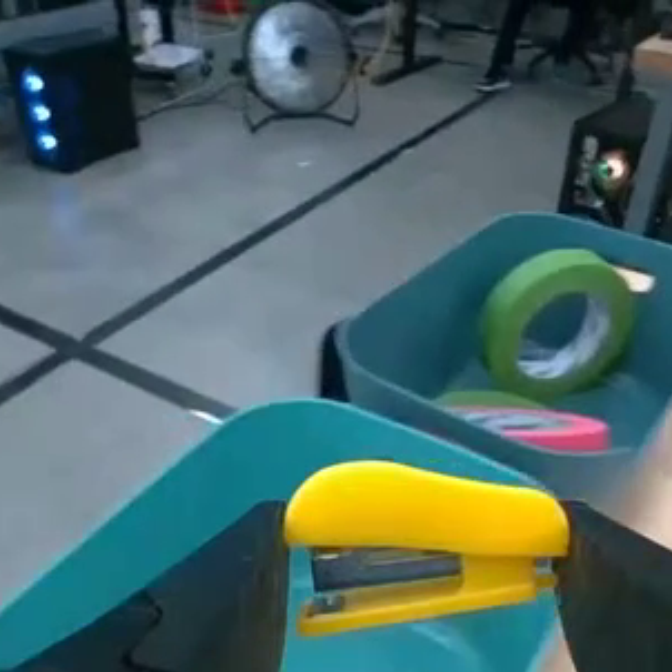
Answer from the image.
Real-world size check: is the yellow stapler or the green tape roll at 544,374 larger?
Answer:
the green tape roll
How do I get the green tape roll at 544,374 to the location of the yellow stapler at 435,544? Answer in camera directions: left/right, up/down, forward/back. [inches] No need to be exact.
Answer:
left 5in / down 2in / back 18in
